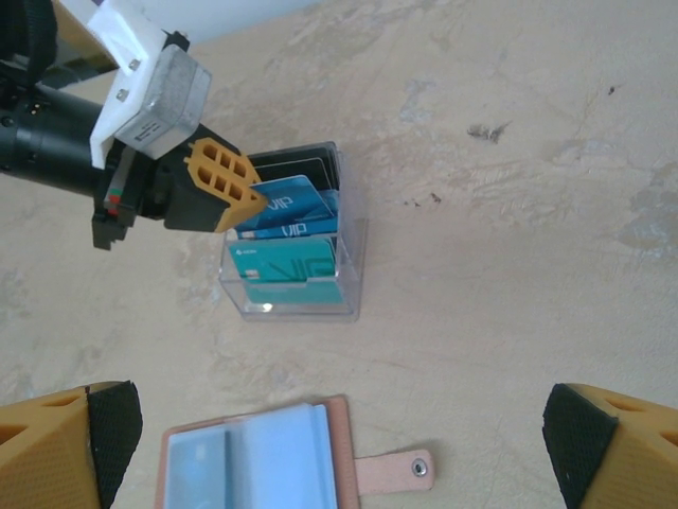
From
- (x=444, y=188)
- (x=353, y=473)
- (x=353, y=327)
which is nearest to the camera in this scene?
(x=353, y=473)

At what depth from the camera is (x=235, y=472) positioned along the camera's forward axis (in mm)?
298

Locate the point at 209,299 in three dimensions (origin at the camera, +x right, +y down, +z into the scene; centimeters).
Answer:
(-11.9, 4.4, 38.8)

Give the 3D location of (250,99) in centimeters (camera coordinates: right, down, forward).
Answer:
(-10.4, -18.4, 50.1)

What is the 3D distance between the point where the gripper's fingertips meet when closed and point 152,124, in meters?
0.17

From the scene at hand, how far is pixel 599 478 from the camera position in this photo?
2.99 inches

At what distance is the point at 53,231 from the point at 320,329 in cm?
41.0

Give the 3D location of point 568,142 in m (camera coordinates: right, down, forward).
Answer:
(0.183, -0.086, 0.327)

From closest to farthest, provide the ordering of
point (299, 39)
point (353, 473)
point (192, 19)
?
1. point (353, 473)
2. point (299, 39)
3. point (192, 19)

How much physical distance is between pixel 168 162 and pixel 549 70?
0.33m

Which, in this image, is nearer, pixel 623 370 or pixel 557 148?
pixel 623 370

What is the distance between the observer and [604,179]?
0.997ft

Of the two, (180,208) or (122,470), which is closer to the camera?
(122,470)

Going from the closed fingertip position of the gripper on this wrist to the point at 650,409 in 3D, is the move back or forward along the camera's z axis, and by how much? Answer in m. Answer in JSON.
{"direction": "back", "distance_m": 0.017}

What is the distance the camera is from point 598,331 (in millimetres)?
263

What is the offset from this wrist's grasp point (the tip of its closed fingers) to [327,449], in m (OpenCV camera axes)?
(-0.006, 0.098, 0.185)

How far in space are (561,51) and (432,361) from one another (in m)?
0.30

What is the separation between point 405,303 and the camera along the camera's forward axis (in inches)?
12.51

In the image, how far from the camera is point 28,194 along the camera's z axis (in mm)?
594

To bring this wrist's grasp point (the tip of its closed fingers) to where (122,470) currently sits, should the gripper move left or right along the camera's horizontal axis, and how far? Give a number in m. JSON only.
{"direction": "left", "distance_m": 0.047}

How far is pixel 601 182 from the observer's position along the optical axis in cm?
30.3

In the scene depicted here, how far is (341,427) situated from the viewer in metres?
0.29

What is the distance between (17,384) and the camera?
431 mm

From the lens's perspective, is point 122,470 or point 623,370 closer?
point 122,470

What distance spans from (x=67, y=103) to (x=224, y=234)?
19.8cm

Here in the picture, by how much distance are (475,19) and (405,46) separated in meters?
0.07

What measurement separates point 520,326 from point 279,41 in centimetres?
45.2
